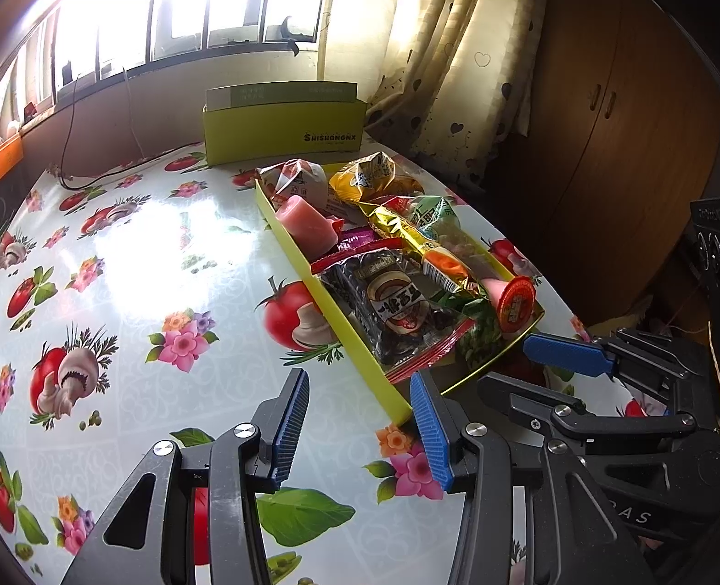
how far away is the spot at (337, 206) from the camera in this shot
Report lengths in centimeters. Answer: 25.4 cm.
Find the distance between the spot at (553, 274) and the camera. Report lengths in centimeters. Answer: 81.3 cm.
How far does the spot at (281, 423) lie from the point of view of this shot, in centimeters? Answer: 8.0 cm.
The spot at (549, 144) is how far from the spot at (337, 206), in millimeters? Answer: 877 mm.
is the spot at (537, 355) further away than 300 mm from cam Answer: No.
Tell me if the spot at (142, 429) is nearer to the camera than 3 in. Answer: No.
